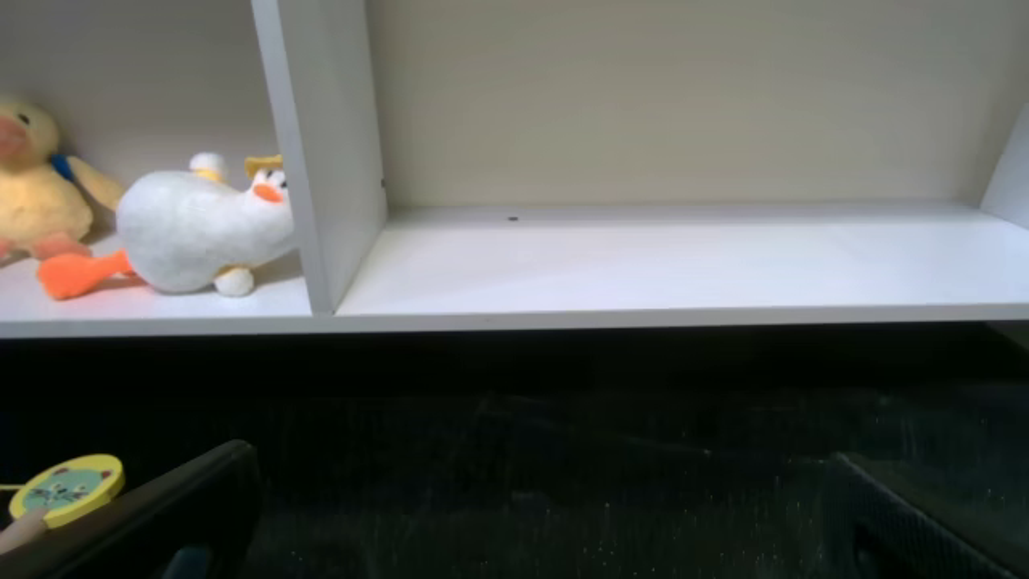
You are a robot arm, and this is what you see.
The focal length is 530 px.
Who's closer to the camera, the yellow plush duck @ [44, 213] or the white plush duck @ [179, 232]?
The white plush duck, it seems.

